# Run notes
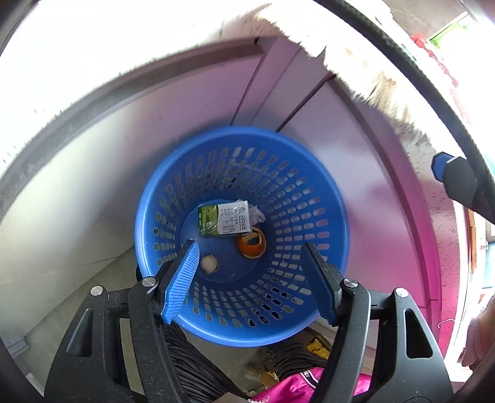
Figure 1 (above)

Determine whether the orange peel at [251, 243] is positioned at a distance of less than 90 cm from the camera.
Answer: Yep.
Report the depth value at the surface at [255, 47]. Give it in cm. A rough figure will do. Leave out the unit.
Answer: 14
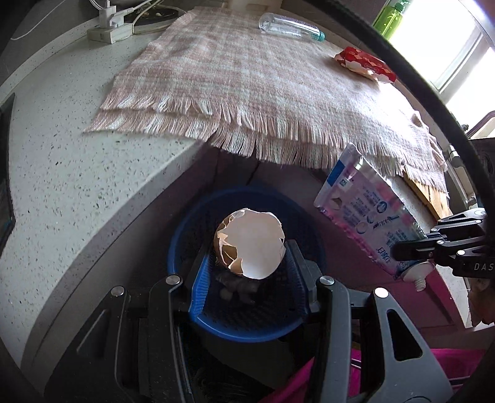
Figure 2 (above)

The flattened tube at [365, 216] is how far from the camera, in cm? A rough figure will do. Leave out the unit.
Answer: 14
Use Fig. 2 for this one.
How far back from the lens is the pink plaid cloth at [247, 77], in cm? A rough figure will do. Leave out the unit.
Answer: 19
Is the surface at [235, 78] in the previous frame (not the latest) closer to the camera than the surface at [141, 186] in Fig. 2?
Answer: Nope.
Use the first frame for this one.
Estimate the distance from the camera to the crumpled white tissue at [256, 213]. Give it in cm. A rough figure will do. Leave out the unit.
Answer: 42
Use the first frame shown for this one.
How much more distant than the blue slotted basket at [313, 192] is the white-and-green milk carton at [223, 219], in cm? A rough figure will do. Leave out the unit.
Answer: 12
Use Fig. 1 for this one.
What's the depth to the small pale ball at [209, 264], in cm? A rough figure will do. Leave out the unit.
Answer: 38
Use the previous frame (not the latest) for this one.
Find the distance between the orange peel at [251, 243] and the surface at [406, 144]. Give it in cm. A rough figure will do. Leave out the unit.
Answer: 37
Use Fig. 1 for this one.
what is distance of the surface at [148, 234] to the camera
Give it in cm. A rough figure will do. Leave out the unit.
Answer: 17
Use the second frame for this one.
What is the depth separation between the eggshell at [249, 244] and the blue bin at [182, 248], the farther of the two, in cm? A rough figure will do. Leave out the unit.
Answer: 18
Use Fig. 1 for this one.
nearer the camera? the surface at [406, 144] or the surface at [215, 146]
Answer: surface at [406, 144]
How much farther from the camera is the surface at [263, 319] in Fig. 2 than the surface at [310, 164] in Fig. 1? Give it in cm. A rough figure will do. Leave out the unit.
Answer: 6
